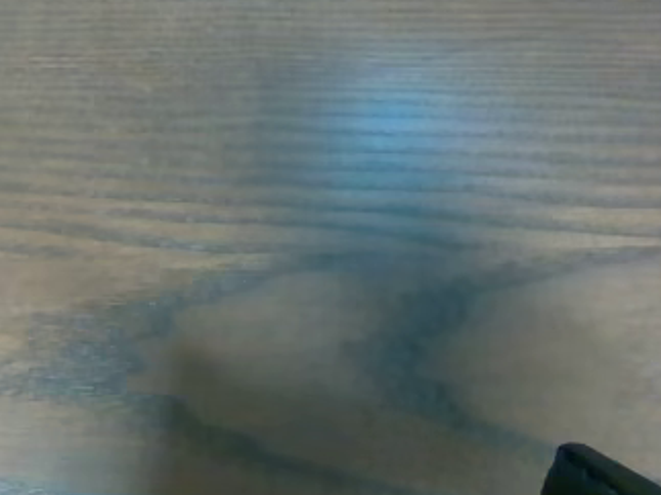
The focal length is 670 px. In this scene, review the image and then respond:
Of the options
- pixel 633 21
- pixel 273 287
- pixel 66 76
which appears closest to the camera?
pixel 273 287

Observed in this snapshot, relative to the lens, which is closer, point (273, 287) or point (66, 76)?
point (273, 287)

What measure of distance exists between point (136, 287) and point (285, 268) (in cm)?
4.8

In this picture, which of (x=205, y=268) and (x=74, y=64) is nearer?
(x=205, y=268)

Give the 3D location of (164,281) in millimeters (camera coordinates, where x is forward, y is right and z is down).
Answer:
(207, -53, 11)

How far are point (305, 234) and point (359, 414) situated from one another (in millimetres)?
59

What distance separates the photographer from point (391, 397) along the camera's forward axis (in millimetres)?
200

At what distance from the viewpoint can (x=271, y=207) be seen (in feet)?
0.722

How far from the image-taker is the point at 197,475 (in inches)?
7.31

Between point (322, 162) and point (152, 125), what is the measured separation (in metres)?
0.061

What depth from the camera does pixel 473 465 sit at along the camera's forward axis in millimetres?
195

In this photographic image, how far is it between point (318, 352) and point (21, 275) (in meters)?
0.098

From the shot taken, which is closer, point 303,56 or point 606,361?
point 606,361

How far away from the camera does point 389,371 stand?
203 millimetres

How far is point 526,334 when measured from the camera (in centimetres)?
21.1

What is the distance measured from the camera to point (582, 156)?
9.34 inches

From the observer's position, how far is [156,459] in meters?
0.186

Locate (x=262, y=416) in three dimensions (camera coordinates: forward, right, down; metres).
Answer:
(0.194, -0.020, 0.049)

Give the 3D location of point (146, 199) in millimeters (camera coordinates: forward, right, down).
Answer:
(217, -62, -16)

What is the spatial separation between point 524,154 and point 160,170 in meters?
0.123

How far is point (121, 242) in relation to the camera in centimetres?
21.0

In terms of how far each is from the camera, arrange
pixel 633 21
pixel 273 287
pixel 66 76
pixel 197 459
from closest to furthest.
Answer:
1. pixel 197 459
2. pixel 273 287
3. pixel 66 76
4. pixel 633 21
